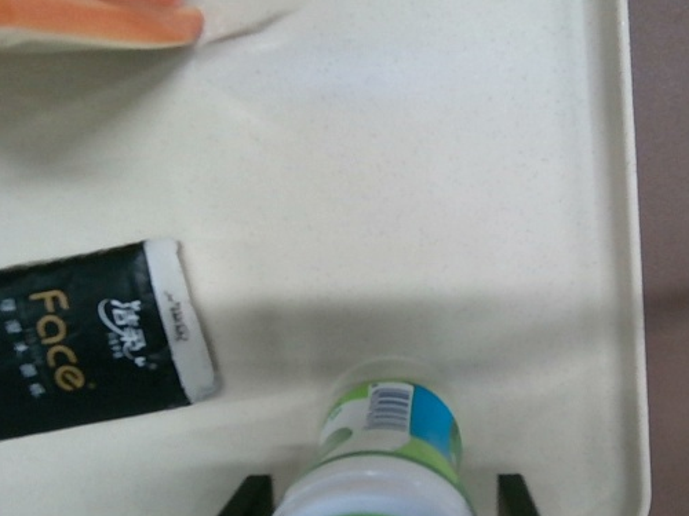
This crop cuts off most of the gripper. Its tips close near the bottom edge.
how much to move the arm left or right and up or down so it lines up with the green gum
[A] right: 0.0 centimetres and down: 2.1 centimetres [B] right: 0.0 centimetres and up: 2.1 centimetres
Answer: [B] right: 0.0 centimetres and up: 2.1 centimetres
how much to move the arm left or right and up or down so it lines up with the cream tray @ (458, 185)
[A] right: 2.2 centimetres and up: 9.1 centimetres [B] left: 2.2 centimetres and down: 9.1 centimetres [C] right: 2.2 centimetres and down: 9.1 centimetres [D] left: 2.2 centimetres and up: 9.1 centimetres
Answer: [A] right: 2.2 centimetres and up: 9.1 centimetres
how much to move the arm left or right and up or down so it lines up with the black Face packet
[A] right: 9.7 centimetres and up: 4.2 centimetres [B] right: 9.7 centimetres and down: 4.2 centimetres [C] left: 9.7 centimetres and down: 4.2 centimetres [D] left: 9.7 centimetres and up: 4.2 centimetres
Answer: [D] left: 9.7 centimetres and up: 4.2 centimetres
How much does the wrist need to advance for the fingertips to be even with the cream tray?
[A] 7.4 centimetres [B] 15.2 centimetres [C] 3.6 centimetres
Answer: [C] 3.6 centimetres
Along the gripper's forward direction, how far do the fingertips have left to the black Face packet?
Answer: 1.0 centimetres
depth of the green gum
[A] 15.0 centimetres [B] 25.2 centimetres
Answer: [A] 15.0 centimetres
